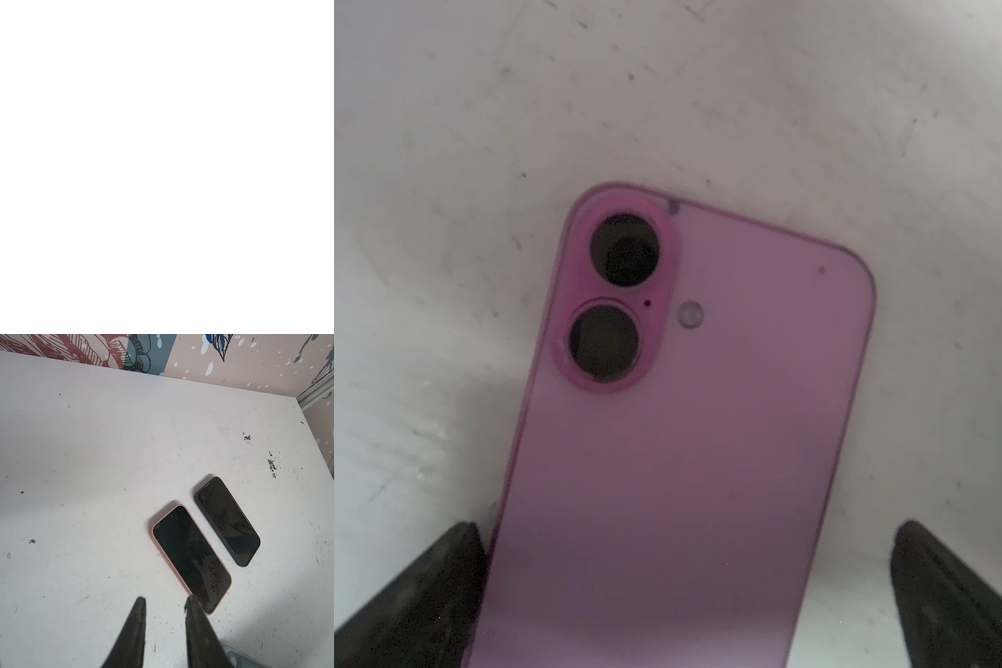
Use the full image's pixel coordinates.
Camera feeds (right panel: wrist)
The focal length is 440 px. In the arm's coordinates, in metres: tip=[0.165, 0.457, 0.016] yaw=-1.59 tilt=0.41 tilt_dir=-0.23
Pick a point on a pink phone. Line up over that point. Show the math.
Pink phone: at (676, 451)
Going straight down, the gripper lands at: (682, 530)
Error right in the picture ≈ -0.001 m
Error up in the picture ≈ 0.018 m
Picture right, in the arm's axes = (cos(yaw), sin(yaw)) = (cos(-1.59), sin(-1.59)) = (-0.019, -1.000)
Picture up, in the arm's axes = (-sin(yaw), cos(yaw)) = (1.000, -0.019)
Move = error right × picture right + error up × picture up = -0.001 × (-0.019, -1.000) + 0.018 × (1.000, -0.019) = (0.018, 0.001) m
Target = tip + move = (0.165, 0.457) + (0.018, 0.001) = (0.183, 0.458) m
Distance to move = √(0.018² + 0.001²) = 0.018 m
Lined up before the move (within 0.02 m)? 0.018 < 0.02, so yes
